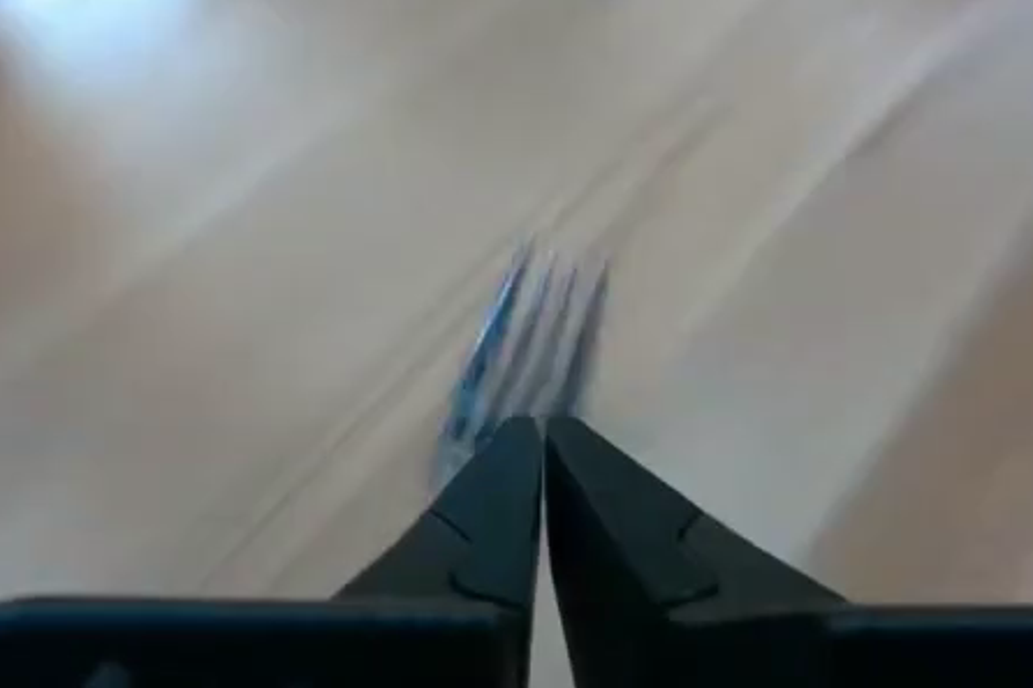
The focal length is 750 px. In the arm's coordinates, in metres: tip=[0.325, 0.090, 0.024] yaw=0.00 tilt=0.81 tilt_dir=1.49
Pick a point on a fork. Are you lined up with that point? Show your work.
Fork: at (524, 376)
Spot straight below the gripper: (519, 505)
Offset right in the image ≈ 0.001 m
Offset up in the image ≈ 0.026 m
Image right, in the arm's axes = (cos(yaw), sin(yaw)) = (cos(0.00), sin(0.00)) = (1.000, 0.000)
Image up, in the arm's axes = (-sin(yaw), cos(yaw)) = (0.000, 1.000)
Move = offset right * image right + offset up * image up = 0.001 * (1.000, 0.000) + 0.026 * (0.000, 1.000) = (0.001, 0.026) m
Target = tip + move = (0.325, 0.090) + (0.001, 0.026) = (0.326, 0.116) m
Distance to move = sqrt(0.001^2 + 0.026^2) = 0.026 m
Lined up (within 0.02 m)? 0.026 >= 0.02, so no
